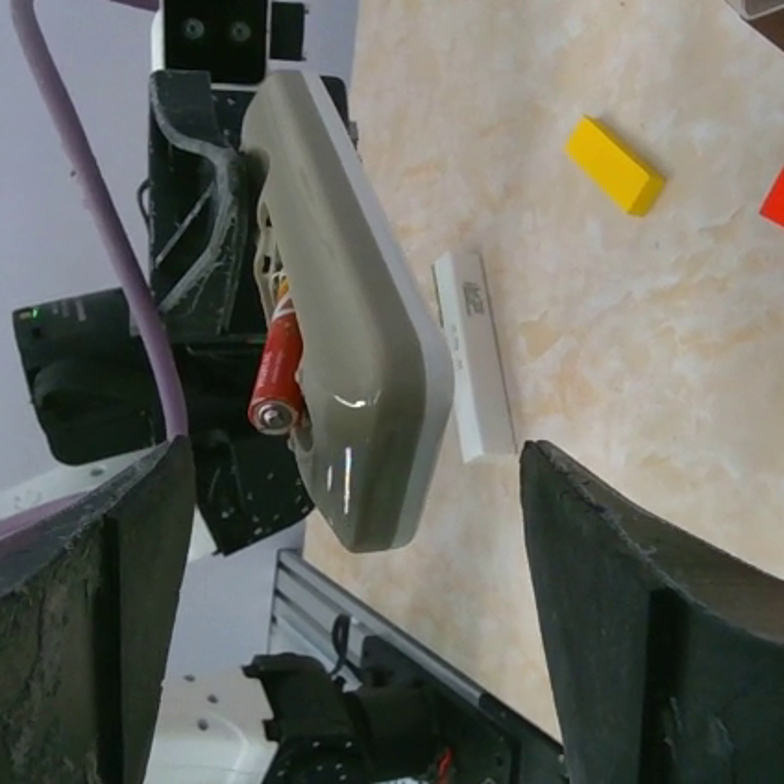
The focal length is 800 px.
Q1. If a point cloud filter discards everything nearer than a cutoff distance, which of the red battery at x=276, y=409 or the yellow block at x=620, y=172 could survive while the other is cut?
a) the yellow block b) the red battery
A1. a)

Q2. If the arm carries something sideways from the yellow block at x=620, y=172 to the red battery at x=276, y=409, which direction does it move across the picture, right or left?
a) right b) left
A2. b)

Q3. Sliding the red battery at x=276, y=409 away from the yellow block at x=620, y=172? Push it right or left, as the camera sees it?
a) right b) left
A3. b)

